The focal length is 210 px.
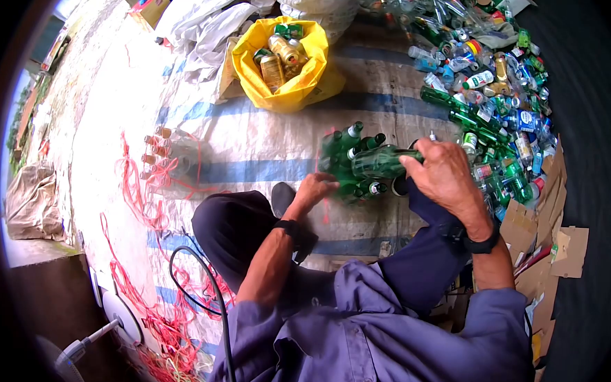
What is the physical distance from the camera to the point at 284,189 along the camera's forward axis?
0.78 meters

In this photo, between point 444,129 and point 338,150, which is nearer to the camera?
point 338,150

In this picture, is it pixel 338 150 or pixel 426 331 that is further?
pixel 338 150

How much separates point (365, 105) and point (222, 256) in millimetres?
795

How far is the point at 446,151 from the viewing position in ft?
0.75

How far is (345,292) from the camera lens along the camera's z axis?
388 mm

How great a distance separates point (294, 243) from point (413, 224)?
24.19 inches

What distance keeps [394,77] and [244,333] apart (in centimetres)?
106.6

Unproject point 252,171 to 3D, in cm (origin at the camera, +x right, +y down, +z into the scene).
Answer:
(-21.0, -7.5, 82.7)

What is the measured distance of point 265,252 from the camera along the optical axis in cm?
36.9

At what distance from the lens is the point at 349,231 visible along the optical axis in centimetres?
79.5

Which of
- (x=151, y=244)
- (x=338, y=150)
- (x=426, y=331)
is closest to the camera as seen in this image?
(x=426, y=331)

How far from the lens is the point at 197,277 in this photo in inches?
31.86

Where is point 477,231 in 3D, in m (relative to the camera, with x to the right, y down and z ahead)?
(0.232, 0.056, 0.217)

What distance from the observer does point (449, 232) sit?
0.881 feet

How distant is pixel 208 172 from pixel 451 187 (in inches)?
33.21

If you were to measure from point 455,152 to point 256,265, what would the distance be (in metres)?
0.36

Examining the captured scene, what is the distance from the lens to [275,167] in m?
0.83

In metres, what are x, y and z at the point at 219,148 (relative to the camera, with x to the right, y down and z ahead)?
(-0.366, -0.179, 0.842)

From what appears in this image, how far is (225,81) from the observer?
78.6cm

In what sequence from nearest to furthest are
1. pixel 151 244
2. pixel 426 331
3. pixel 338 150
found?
pixel 426 331 < pixel 338 150 < pixel 151 244

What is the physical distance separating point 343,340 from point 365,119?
790mm
